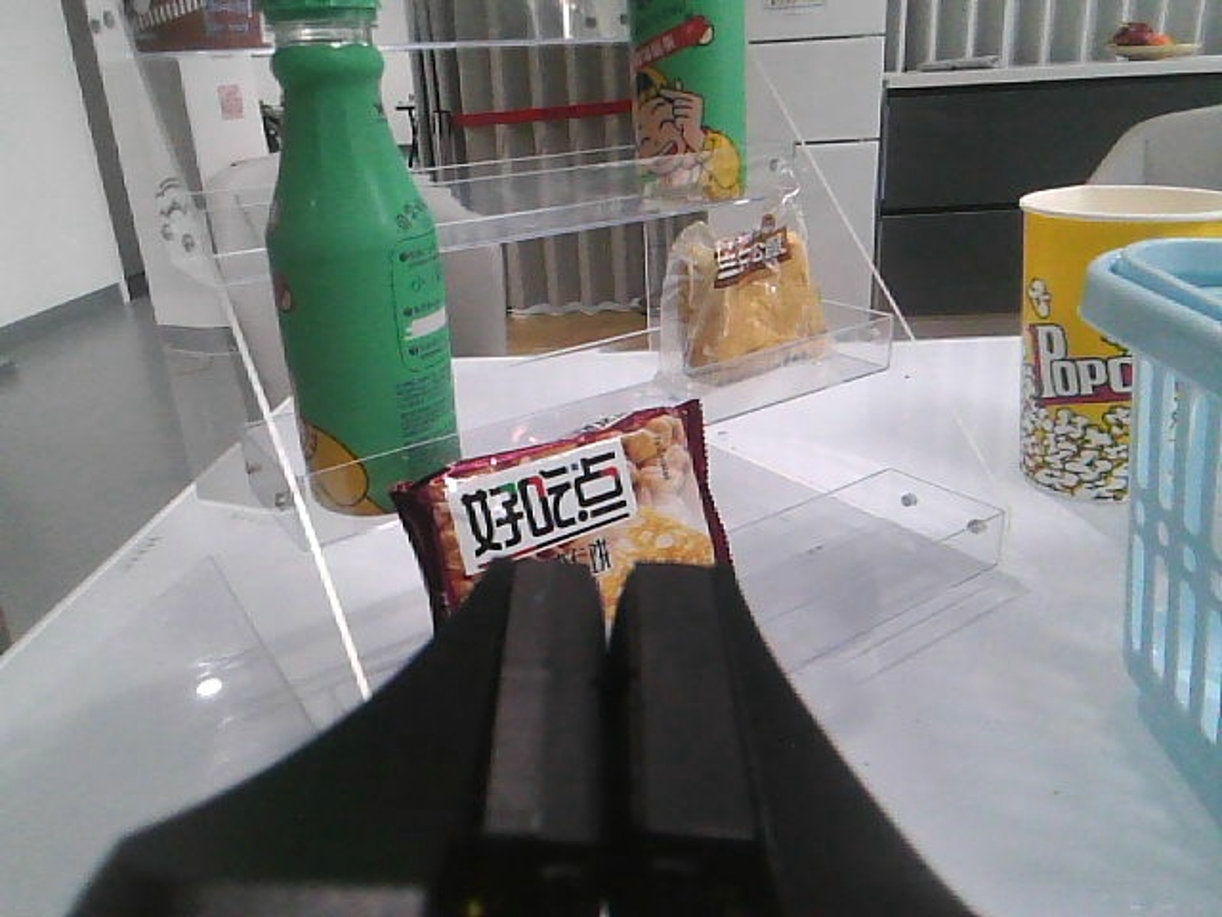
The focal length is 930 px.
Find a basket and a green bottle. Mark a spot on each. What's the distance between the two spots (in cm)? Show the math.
Basket: pixel (1165, 304), depth ≈ 30.3 cm
Green bottle: pixel (358, 285), depth ≈ 35.1 cm
Offset across the image ≈ 27.3 cm
Depth offset = 35.1 - 30.3 = 4.8 cm
Distance = sqrt(offset across the image^2 + depth offset^2) = sqrt(27.3^2 + 4.8^2) = 27.7 cm
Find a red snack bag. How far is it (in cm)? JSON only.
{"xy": [571, 507], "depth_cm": 37.3}
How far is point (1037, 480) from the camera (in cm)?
60.5
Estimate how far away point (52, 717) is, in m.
0.435
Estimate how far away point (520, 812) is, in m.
0.073
